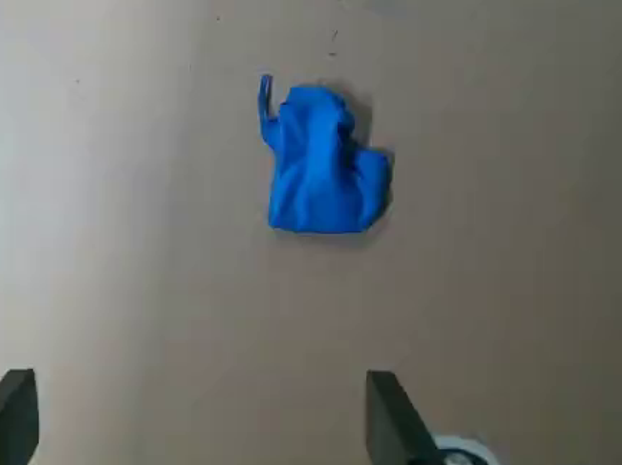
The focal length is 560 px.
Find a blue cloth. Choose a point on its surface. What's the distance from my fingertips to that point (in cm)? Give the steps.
Where the fingertips would meet: at (205, 376), depth ≈ 15.6 cm
Blue cloth: at (331, 182), depth ≈ 54.3 cm
Forward = object depth - fingertip depth = 54.3 - 15.6 = 38.7 cm
Right of the fingertips ≈ 10.1 cm
Down from the fingertips ≈ -5.4 cm
Distance = sqrt(forward^2 + right^2 + down^2) = sqrt(38.7^2 + 10.1^2 + (-5.4)^2) = 40.4 cm
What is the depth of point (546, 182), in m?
0.571
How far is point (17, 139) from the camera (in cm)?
57.5
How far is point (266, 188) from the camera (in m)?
0.577
